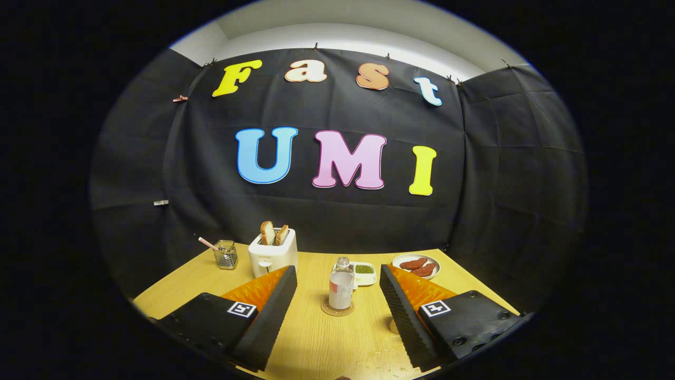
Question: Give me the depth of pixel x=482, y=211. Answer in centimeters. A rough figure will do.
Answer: 77

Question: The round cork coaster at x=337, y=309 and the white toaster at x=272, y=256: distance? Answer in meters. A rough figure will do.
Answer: 0.24

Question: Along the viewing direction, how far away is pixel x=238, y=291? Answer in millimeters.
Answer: 83

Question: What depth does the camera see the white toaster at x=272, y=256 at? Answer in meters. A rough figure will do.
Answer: 0.41

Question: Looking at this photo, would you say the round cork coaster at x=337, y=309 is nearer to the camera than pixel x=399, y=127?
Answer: yes

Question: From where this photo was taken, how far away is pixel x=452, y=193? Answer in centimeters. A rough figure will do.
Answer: 90

